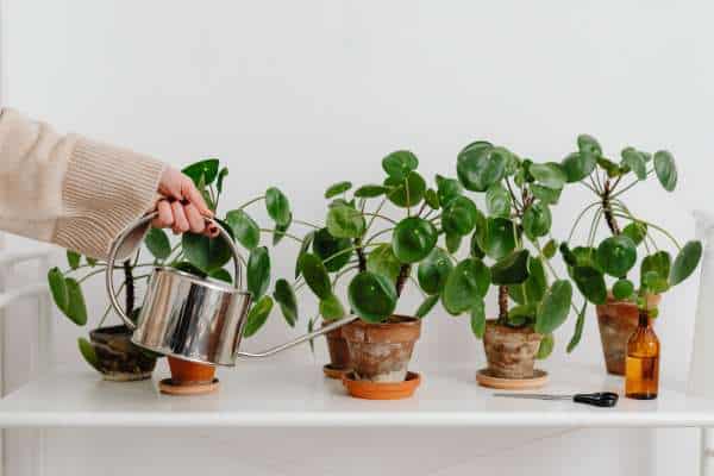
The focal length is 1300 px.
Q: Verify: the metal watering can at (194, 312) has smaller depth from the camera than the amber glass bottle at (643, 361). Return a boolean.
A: True
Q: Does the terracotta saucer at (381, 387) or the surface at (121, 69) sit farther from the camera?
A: The surface at (121, 69)
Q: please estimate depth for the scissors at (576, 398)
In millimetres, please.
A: ~1929 mm
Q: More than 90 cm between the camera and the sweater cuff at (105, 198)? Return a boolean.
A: True
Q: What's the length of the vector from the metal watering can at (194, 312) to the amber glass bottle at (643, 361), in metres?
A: ~0.719 m
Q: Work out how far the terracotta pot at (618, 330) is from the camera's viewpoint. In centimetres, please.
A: ~211.6 cm
